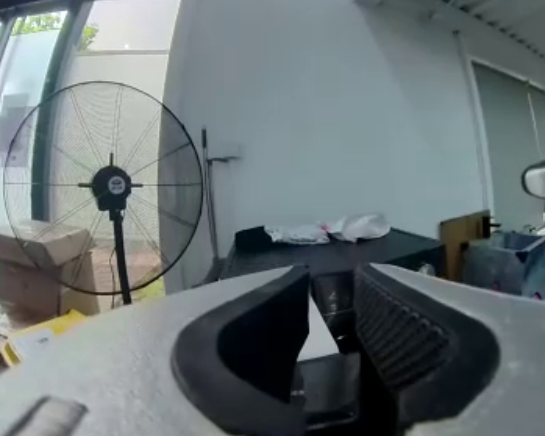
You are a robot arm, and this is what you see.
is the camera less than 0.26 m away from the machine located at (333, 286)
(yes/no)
No.
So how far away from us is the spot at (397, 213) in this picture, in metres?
1.39
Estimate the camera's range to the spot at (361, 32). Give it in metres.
1.21
